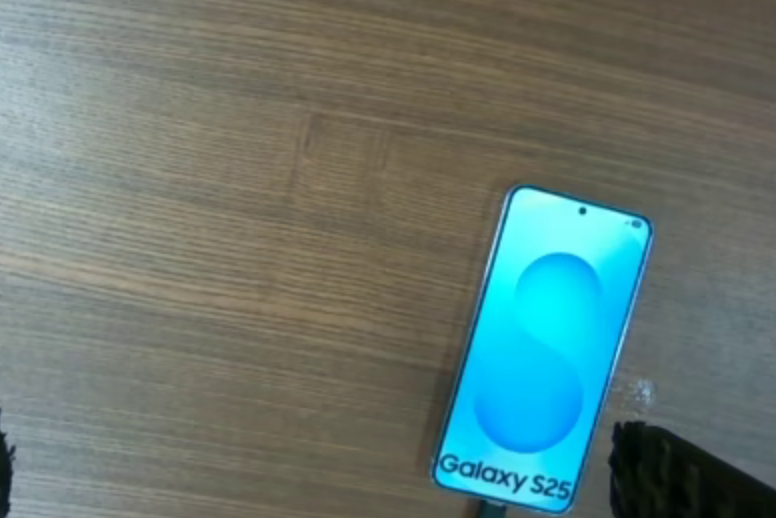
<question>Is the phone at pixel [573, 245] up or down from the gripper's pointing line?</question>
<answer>Down.</answer>
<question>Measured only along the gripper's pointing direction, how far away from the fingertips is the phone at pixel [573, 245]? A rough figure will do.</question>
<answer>~0.19 m.</answer>
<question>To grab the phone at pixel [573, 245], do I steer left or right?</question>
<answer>Right.</answer>
